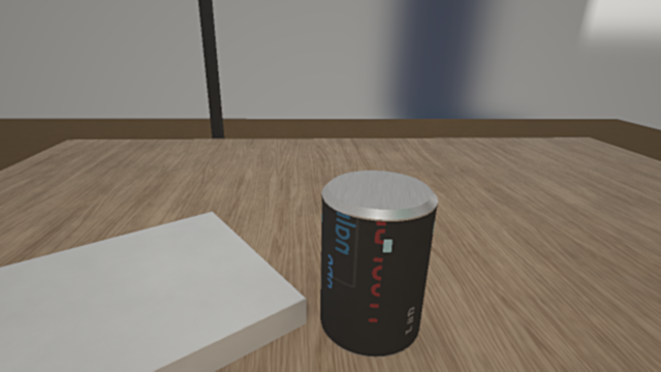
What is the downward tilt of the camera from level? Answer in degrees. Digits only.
22
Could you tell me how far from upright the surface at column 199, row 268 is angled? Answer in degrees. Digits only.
90
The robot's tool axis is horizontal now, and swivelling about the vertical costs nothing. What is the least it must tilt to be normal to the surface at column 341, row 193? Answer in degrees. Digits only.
89
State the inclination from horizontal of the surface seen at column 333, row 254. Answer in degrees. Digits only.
90
